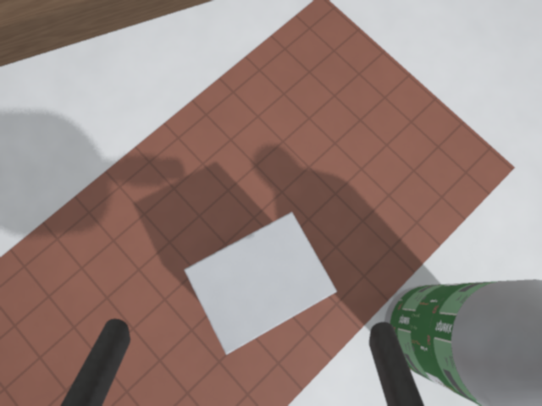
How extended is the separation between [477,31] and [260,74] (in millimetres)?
212

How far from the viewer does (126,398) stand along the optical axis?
0.999 feet

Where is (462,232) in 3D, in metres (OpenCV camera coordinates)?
(0.162, 0.025, 0.340)

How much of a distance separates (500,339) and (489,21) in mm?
333

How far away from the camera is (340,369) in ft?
1.03

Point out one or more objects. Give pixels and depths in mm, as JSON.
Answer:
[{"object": "box", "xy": [259, 282], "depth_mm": 240}, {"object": "bottle", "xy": [474, 338], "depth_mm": 188}]

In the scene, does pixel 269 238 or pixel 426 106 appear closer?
pixel 269 238

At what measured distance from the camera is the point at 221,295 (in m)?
0.24

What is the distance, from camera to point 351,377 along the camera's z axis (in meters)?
0.31

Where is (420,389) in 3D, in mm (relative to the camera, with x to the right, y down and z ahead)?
(116, 145, 312)

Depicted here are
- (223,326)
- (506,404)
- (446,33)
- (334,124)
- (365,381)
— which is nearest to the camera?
(506,404)

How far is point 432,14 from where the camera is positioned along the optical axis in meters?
0.39

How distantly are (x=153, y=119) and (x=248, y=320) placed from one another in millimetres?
208

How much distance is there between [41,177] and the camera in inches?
13.45

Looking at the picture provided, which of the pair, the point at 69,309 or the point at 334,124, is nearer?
the point at 69,309

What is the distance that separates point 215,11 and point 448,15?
0.22m

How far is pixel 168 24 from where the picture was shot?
37.7 cm

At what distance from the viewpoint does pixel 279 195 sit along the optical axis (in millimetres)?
343
